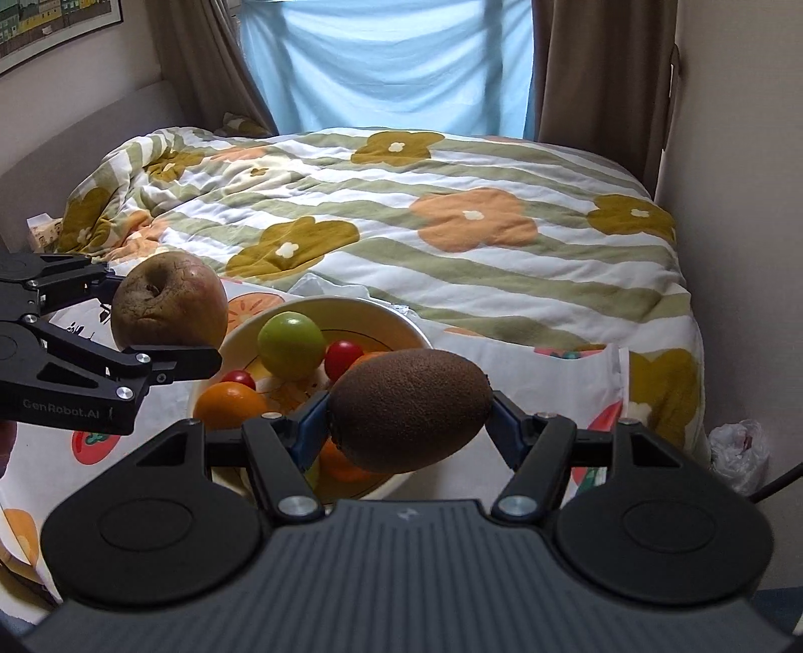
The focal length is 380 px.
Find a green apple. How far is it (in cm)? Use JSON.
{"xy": [291, 345], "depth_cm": 28.1}
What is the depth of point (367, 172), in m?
1.04
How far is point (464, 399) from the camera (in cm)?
11.8
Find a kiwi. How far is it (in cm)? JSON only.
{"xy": [405, 409], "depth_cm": 11.3}
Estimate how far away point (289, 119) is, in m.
1.61
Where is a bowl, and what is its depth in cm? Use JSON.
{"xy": [366, 323], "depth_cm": 33.1}
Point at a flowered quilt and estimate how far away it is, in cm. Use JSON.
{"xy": [545, 248], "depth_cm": 73.1}
